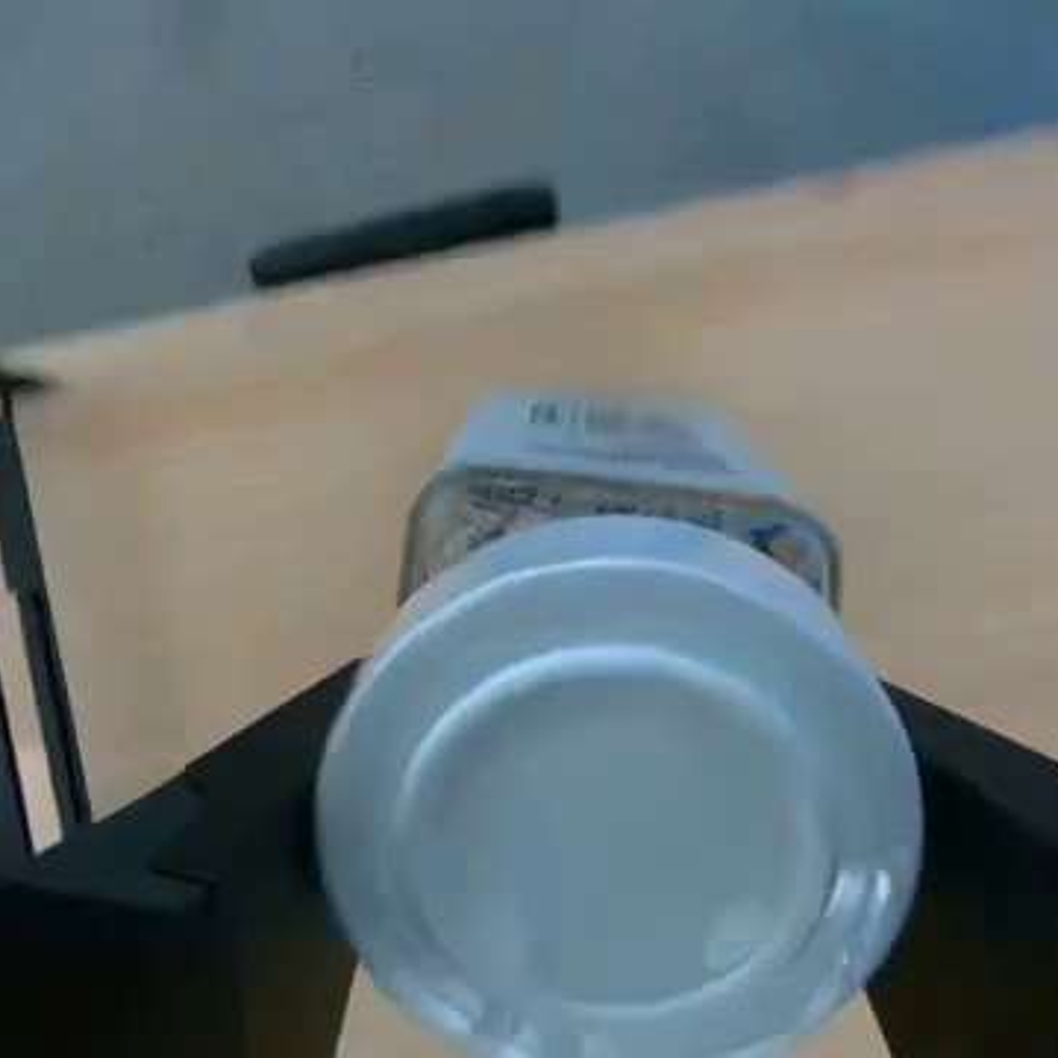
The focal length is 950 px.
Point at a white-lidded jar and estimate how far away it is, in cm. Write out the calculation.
Position in the image: (621, 771)
Opposite edges: (336, 725), (900, 725)
Span in the image = 900 − 336 = 564 px
Physical span ≈ 4.3 cm
Distance = focal length × physical span ÷ span in the image = 950 × 4.3 ÷ 564 = 7.2 cm
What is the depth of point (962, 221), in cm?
17.1
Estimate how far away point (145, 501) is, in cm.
18.4
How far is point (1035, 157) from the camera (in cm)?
17.3
